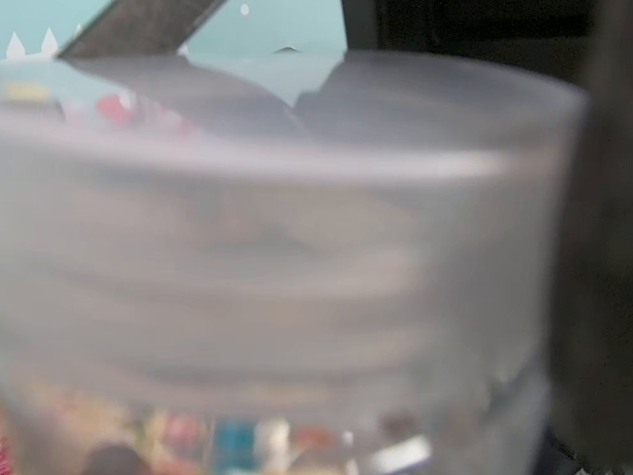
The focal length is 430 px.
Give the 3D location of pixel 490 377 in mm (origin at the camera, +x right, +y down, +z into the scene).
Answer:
(29, 22, 79)

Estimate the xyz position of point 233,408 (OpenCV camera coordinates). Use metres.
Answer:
(-0.011, 0.020, 0.055)

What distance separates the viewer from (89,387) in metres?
0.06

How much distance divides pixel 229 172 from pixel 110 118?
0.062ft

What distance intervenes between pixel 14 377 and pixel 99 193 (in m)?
0.03

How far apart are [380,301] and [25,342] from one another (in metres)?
0.05

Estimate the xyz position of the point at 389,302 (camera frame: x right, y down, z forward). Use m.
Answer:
(0.009, 0.008, 0.060)

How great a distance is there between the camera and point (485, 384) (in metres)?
0.08

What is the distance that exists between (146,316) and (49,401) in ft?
0.07

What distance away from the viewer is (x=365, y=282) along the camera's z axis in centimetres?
5.8

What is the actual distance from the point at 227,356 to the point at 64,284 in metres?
0.03

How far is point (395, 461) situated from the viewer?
0.06 meters

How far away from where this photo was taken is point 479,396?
3.21 inches

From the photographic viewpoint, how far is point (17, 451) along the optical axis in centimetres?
5.9

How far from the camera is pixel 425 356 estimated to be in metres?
0.07

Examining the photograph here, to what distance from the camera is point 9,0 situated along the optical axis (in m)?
0.52

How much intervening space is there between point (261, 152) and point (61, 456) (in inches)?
1.75

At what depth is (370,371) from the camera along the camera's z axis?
61mm
